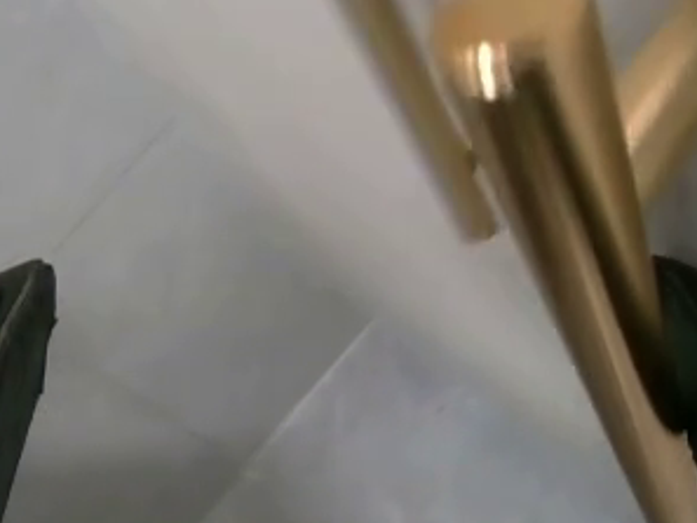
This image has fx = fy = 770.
Query: From where the camera is, is point [383, 399] the more distant one compared to point [125, 451]?
Result: Yep.
Query: Between point [371, 352] and point [334, 371], what's the distance?
Result: Around 4.6 centimetres, point to point.
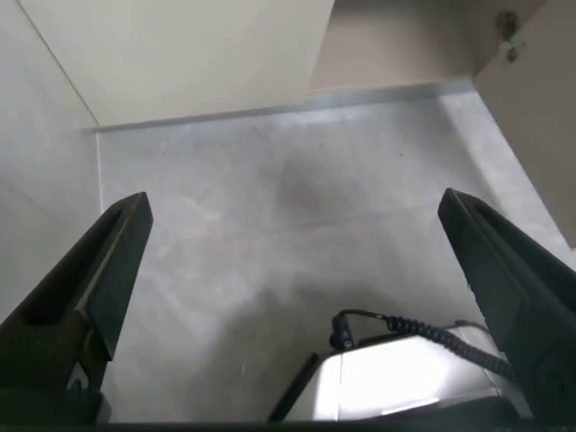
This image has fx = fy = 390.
Query: From where the camera is, is point [48, 237] the more distant one compared to point [437, 271]?
Result: Nope.
Query: Between point [46, 252] and point [240, 113], what's the distance?
Result: Around 46.0 centimetres, point to point.
